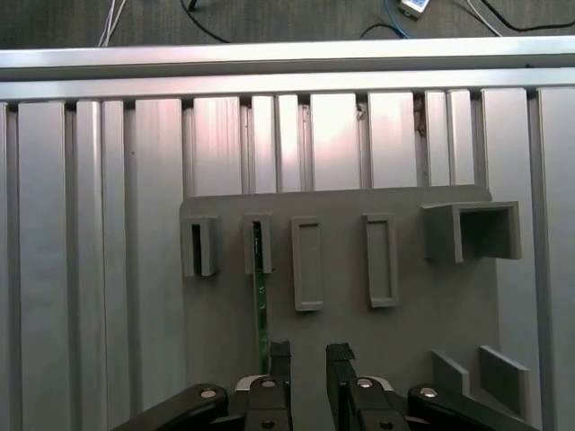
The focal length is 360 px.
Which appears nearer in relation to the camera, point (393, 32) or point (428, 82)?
point (428, 82)

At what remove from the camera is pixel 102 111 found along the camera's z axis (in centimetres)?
24.2

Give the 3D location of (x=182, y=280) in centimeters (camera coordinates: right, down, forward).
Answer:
(-6.7, 3.9, 23.2)

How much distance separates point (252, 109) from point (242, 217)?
0.250 ft

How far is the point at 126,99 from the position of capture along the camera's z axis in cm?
24.3

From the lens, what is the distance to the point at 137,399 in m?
0.236

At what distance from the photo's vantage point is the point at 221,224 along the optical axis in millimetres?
232

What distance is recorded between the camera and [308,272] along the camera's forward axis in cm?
22.3

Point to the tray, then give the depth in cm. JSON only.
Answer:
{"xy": [404, 332], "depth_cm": 23.2}

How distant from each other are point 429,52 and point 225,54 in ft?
0.459

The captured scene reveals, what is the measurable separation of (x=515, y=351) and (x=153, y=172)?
0.273 meters

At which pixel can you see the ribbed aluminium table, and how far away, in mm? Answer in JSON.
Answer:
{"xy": [90, 224], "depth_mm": 238}

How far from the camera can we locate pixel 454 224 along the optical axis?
19.6 centimetres

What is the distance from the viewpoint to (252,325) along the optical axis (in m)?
0.231

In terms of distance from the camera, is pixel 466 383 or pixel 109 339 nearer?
pixel 466 383

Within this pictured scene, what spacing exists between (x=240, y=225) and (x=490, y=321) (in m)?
0.176

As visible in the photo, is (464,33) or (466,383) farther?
(464,33)

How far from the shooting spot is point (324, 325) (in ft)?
0.758

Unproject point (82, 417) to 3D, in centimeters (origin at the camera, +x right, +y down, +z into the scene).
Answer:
(-13.6, 13.1, 23.4)
